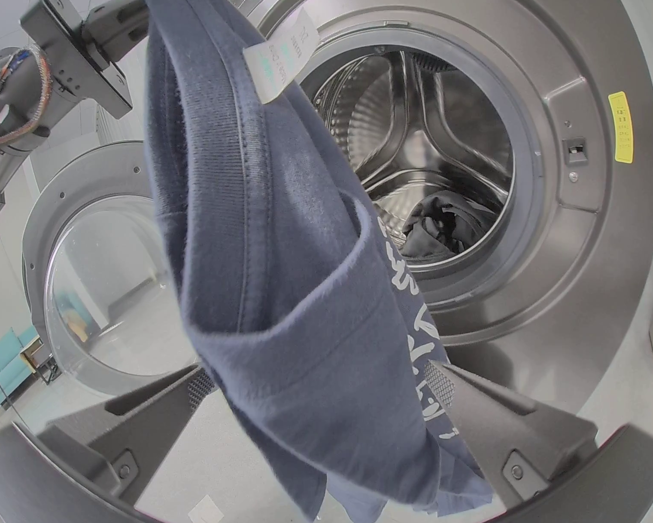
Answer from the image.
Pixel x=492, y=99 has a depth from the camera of 128 mm.
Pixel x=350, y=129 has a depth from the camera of 489 mm.
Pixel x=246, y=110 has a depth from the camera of 66 mm.
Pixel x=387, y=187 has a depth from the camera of 522 mm.
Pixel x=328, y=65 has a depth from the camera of 177 mm.
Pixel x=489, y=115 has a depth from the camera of 327 mm.
